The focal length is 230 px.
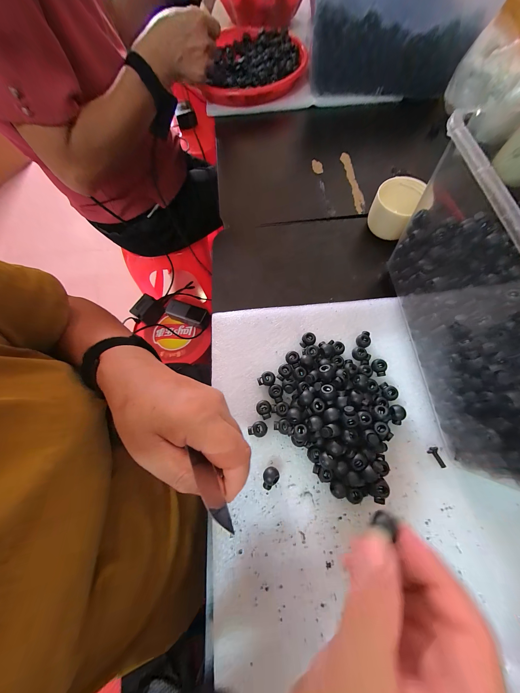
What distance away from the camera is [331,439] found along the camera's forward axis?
0.21 m

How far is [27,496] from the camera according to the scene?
0.457 feet

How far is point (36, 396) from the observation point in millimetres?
161

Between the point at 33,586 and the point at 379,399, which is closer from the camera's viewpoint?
the point at 33,586

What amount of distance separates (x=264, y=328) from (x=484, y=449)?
0.742ft

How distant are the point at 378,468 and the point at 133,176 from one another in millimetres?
615

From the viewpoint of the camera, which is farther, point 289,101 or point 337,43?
point 289,101

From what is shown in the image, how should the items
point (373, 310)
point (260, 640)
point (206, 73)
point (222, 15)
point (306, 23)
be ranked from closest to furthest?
point (260, 640) → point (373, 310) → point (206, 73) → point (222, 15) → point (306, 23)

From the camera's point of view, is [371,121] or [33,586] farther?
[371,121]

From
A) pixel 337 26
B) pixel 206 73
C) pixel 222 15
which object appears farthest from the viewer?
pixel 222 15

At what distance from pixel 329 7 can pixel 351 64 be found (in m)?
0.07

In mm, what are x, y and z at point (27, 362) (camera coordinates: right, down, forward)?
(-181, 12, 177)

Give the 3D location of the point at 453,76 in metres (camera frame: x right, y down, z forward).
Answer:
(0.310, -0.433, 0.365)

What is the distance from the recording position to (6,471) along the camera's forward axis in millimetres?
137

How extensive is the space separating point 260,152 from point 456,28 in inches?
12.77

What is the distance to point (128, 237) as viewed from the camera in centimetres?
55.5

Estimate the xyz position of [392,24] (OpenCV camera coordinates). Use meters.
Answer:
(0.200, -0.486, 0.344)

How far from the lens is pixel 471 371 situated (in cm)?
18.9

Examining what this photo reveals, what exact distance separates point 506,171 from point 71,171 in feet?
2.22

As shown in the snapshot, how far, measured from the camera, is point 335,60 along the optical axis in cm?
38.6

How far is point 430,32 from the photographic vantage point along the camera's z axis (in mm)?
347

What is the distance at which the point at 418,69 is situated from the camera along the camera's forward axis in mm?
382

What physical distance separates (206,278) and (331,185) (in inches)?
17.11
